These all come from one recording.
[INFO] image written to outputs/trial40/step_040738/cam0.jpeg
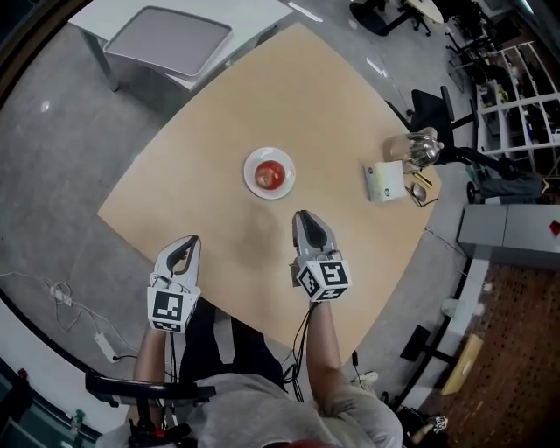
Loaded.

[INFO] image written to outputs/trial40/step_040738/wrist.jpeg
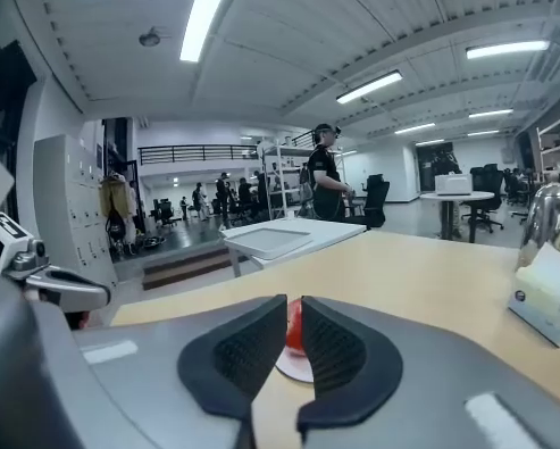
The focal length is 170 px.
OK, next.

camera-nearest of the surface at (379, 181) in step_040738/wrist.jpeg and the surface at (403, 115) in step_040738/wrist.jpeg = surface at (379, 181) in step_040738/wrist.jpeg
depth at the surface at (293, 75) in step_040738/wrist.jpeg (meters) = 2.2
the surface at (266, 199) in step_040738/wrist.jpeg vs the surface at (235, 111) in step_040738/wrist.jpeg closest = surface at (235, 111) in step_040738/wrist.jpeg
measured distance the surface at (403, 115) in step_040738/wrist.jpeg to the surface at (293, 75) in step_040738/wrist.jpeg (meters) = 3.3
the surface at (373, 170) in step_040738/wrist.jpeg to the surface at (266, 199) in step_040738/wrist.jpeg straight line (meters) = 3.2
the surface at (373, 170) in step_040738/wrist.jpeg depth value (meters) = 4.4
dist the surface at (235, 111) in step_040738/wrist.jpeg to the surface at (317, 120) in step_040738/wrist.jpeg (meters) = 2.2
